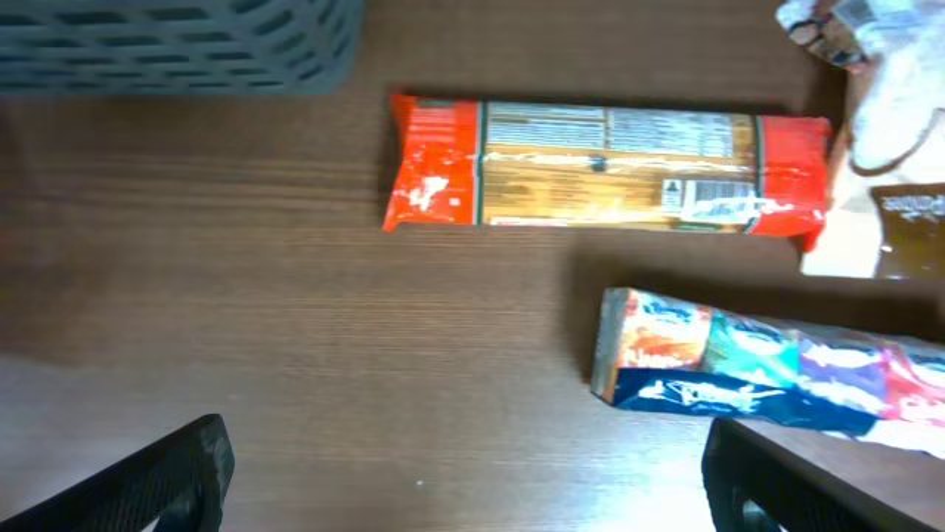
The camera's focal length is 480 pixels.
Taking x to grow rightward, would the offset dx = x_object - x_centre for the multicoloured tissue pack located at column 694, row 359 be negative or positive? Positive
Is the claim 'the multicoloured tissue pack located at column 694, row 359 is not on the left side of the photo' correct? Yes
